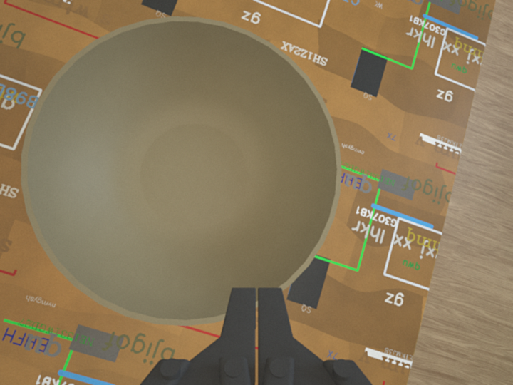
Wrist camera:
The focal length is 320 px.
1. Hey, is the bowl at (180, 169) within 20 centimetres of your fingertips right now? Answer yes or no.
yes
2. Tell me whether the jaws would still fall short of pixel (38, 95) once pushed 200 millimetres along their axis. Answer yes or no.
no
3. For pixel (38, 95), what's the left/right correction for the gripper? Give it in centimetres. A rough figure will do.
left: 15 centimetres
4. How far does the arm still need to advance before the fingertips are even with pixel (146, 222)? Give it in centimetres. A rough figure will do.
about 10 centimetres
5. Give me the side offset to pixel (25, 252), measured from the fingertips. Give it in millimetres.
left: 147 millimetres
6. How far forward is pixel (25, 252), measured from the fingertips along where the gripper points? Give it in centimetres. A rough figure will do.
about 8 centimetres
